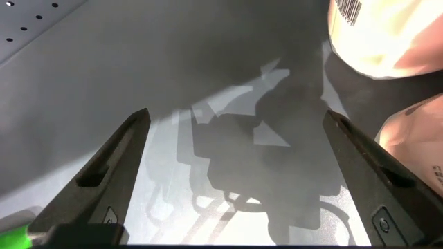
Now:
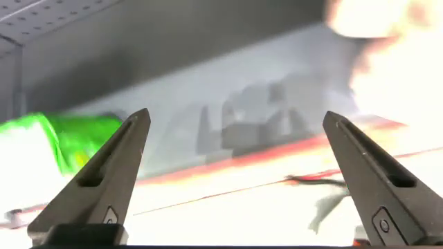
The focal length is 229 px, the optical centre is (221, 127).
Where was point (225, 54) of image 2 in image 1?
[166, 116]
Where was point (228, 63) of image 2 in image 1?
[172, 131]
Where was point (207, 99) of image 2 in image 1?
[146, 195]
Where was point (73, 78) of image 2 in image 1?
out of view
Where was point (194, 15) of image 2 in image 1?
[117, 53]
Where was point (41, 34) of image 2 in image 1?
out of view
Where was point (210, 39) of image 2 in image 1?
[143, 91]
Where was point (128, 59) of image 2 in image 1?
[42, 129]
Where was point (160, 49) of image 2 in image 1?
[80, 112]
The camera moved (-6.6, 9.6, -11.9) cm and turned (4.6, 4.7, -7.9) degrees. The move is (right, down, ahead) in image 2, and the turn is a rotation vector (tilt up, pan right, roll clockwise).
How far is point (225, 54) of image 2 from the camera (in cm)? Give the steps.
Same point in image 1: (166, 116)
Lens distortion: small
With the camera's turn undone = (166, 116) rotated by (-4.6, -4.7, 7.9) degrees = (147, 125)
Disparity in x = 147 - 225 = -78 px
Pixels from centre = 147 - 221 = -74 px
Depth = (focal length · move right - pixels from centre · move ahead) / disparity = (229 · (-6.6) - (-74) · (-11.9)) / (-78) = (-1511.4 - 880.6) / (-78) = -2392 / (-78) = 30.7 cm
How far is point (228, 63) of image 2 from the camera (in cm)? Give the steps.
Same point in image 1: (172, 131)
Lens distortion: small
With the camera's turn undone = (172, 131) rotated by (-4.6, -4.7, 7.9) degrees = (150, 141)
Disparity in x = 150 - 228 = -78 px
Pixels from centre = 150 - 221 = -71 px
Depth = (focal length · move right - pixels from centre · move ahead) / disparity = (229 · (-6.6) - (-71) · (-11.9)) / (-78) = (-1511.4 - 844.9) / (-78) = -2356.3 / (-78) = 30.2 cm
